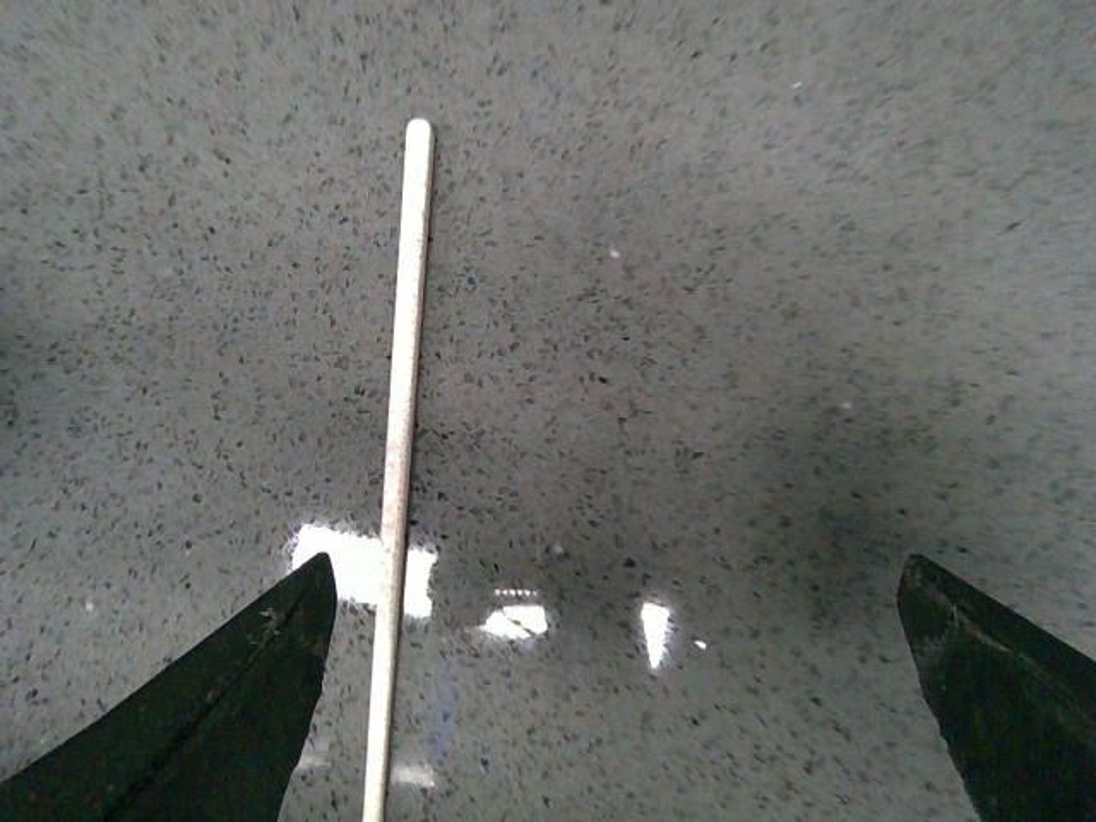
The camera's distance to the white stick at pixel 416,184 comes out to 192 millimetres.
